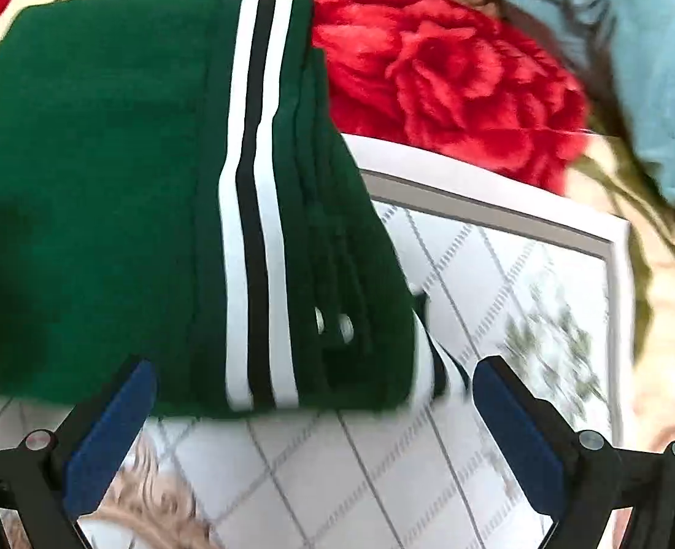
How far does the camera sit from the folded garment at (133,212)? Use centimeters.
15.1

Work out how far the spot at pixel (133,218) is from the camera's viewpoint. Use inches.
5.9

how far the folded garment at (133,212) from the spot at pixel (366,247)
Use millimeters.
106

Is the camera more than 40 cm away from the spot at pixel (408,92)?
nope

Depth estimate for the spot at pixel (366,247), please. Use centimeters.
16.8

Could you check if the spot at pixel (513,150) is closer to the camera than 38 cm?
yep

